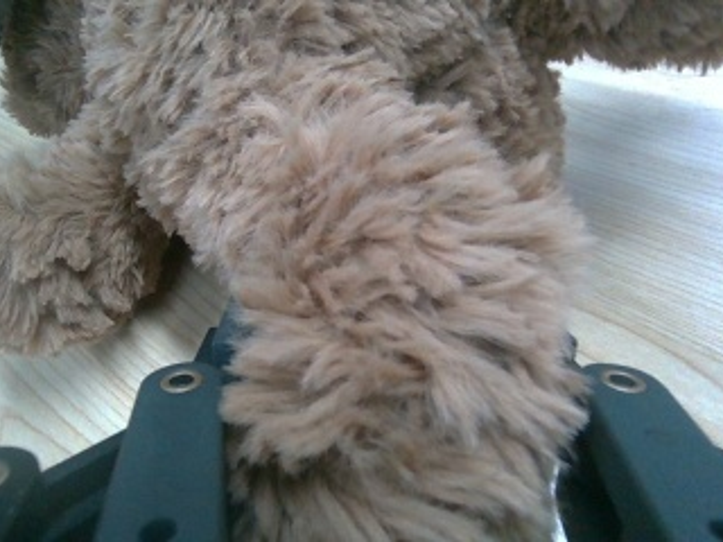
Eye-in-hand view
(1) Who's farther from the camera here, the point at (157, 98) or the point at (459, 276)?
a) the point at (157, 98)
b) the point at (459, 276)
Solution: a) the point at (157, 98)
(2) Give the depth of the point at (100, 220) relative to the camera.
a) 20.8 cm
b) 13.1 cm
c) 8.2 cm
d) 33.1 cm
Solution: b) 13.1 cm
(3) Now determine: the point at (86, 385) or the point at (590, 357), which is farther from the camera?
a) the point at (86, 385)
b) the point at (590, 357)
Solution: a) the point at (86, 385)
(4) Where along the depth axis is the point at (376, 184), counting from the camera?
a) 11.4 cm
b) 4.6 cm
c) 7.2 cm
Solution: c) 7.2 cm
(5) what is distance of the point at (123, 376) to the camera
a) 15.1 cm
b) 28.7 cm
Solution: a) 15.1 cm
